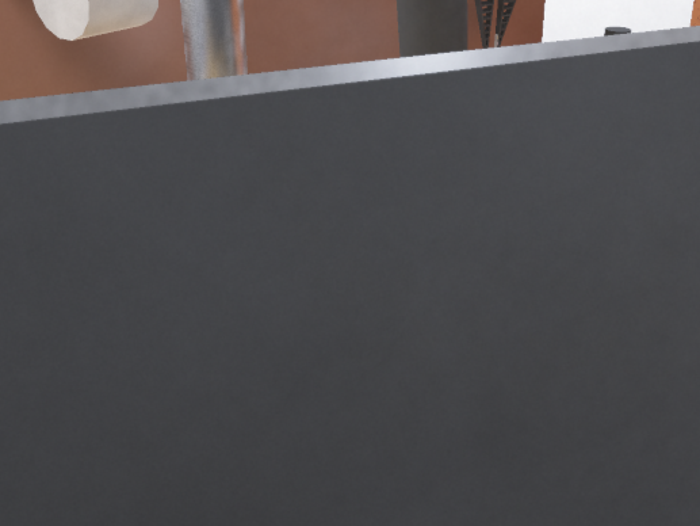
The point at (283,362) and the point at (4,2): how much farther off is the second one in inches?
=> 34.1 in.
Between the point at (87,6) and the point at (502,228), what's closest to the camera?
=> The point at (502,228).
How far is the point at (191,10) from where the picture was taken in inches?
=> 37.9 in.
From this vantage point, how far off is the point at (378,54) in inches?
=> 53.9 in.
